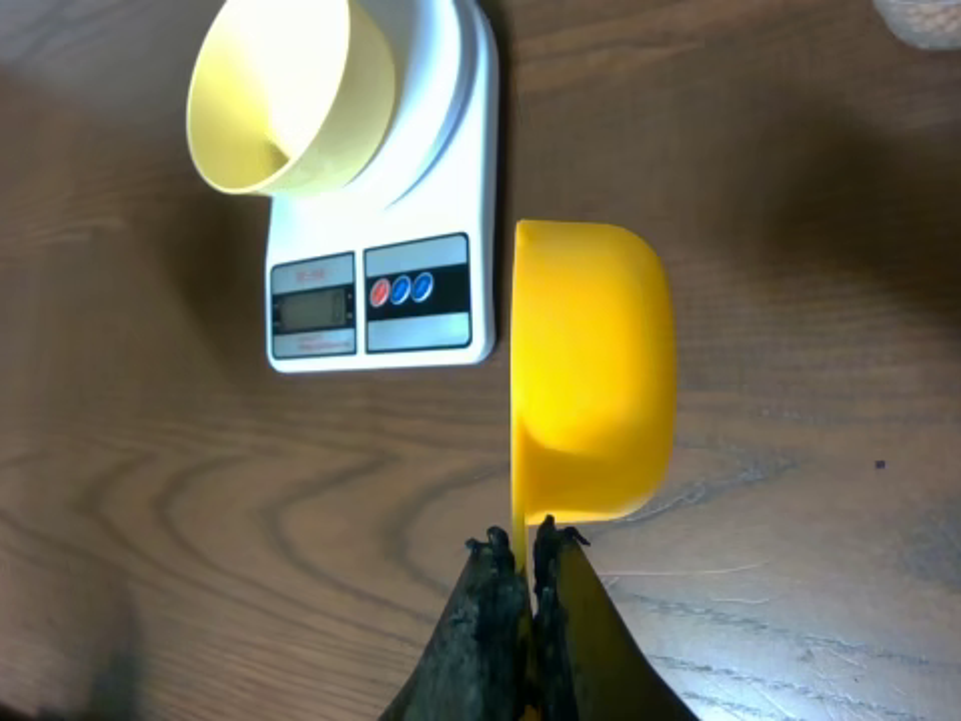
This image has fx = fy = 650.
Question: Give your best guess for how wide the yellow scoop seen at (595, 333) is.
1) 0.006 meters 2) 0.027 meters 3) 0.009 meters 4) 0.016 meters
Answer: 2

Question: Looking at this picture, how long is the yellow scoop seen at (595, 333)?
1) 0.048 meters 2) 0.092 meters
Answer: 1

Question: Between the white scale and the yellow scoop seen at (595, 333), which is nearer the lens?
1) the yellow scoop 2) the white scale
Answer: 1

